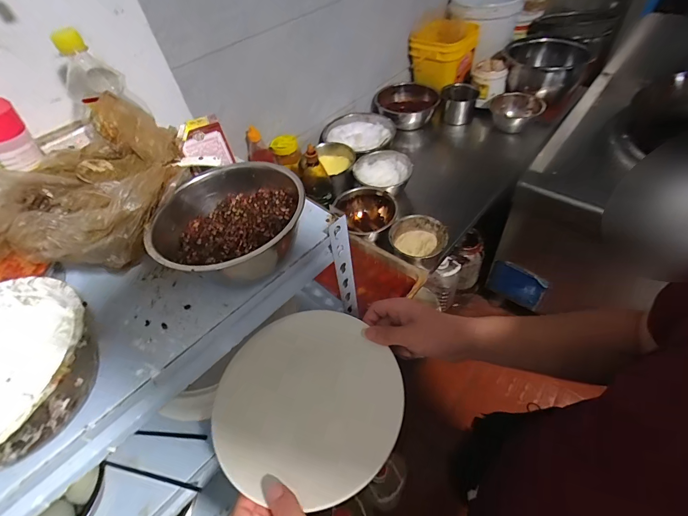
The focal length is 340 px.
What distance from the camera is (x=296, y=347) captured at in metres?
0.449

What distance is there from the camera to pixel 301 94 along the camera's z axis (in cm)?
155.3

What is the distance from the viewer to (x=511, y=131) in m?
1.161

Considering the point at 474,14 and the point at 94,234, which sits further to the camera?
the point at 474,14

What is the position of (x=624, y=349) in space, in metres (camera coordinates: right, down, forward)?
(0.320, 0.104, 0.386)

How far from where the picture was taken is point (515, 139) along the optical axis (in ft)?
3.785

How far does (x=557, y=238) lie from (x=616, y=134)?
1.327ft

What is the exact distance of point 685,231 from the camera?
3.283ft

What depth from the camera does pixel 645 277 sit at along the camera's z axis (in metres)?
1.130

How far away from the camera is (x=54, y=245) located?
350 millimetres

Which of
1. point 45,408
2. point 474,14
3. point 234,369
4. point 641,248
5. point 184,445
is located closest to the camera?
point 45,408

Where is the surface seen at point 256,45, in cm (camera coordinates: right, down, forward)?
(-34.0, -82.9, 132.4)

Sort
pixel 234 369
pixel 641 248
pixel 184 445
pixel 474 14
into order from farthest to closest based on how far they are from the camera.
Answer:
pixel 474 14, pixel 641 248, pixel 184 445, pixel 234 369

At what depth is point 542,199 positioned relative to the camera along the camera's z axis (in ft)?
3.302

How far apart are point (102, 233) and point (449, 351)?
404mm

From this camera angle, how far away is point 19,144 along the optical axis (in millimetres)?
439

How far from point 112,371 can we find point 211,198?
217mm

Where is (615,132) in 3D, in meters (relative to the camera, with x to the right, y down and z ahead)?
(0.919, -0.426, 1.127)

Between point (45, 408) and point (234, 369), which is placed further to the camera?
point (234, 369)

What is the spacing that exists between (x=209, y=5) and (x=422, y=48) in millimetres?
782

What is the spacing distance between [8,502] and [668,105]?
1.717 m

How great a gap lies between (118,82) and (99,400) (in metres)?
0.414

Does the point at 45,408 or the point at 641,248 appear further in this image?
the point at 641,248
